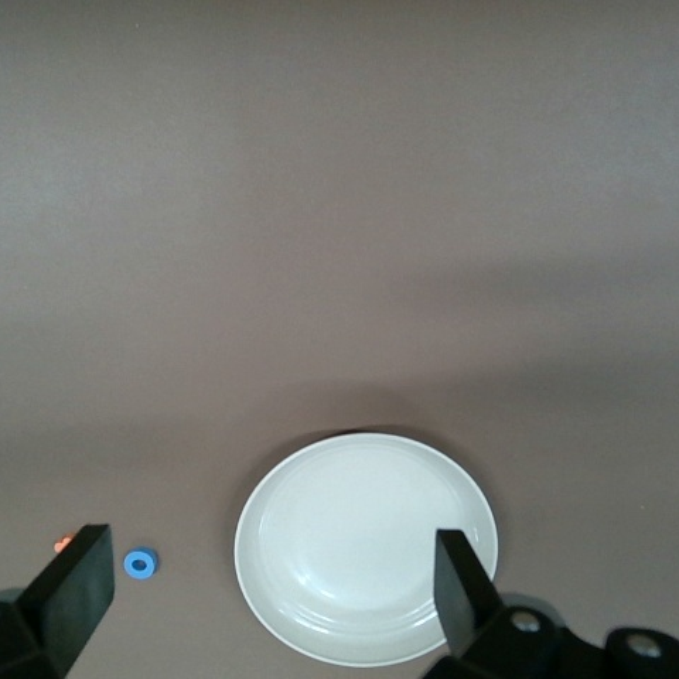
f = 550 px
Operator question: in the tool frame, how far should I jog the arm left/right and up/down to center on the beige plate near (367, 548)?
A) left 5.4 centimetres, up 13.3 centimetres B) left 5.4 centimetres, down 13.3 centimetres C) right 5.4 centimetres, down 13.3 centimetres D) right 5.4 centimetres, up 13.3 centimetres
C
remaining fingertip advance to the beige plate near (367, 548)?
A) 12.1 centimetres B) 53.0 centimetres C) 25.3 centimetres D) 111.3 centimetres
C
